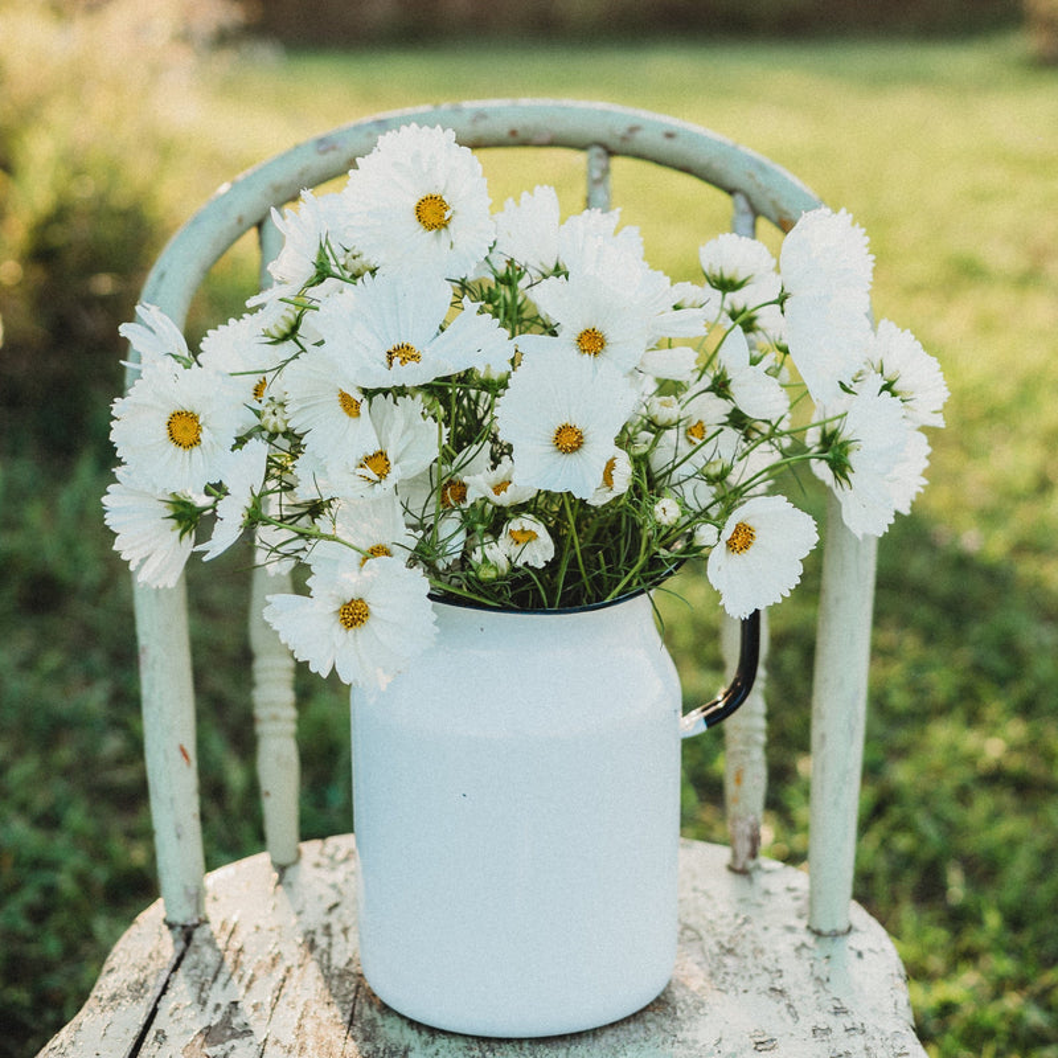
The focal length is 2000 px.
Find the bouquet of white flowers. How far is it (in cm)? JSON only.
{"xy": [513, 409], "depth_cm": 95.8}
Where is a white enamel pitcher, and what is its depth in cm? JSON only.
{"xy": [527, 820], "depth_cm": 106.9}
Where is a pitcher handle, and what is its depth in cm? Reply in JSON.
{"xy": [734, 687], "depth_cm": 115.8}
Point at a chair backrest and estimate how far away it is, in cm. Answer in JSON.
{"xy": [274, 663], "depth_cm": 131.4}
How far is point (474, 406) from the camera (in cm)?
103.5
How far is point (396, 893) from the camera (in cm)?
110.7
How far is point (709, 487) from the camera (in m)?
1.061
